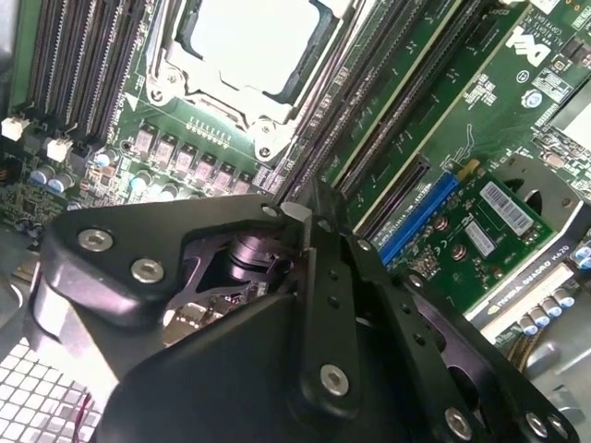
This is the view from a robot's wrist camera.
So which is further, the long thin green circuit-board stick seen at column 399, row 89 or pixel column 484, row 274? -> The long thin green circuit-board stick seen at column 399, row 89
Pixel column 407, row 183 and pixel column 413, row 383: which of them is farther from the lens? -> Pixel column 407, row 183
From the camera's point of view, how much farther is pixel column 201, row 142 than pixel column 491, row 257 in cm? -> 4.4 cm
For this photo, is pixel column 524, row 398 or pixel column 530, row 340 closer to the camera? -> Pixel column 524, row 398
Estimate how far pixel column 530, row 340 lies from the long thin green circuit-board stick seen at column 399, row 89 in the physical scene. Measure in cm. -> 18.6 cm
